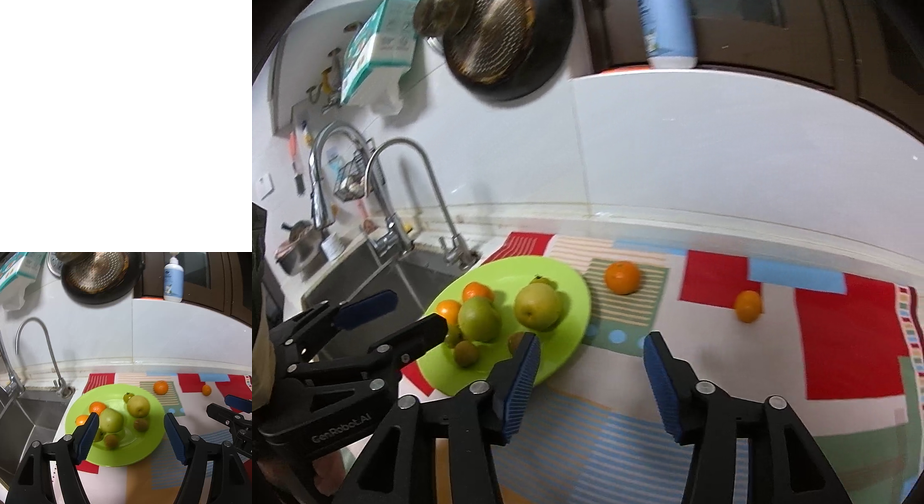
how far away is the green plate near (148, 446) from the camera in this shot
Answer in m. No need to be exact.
0.18 m
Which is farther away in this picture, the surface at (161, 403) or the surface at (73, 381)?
The surface at (73, 381)
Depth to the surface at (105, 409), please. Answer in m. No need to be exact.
0.22 m
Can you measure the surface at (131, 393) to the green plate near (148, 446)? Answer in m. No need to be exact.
0.13 m
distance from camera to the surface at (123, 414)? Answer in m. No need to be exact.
0.26 m
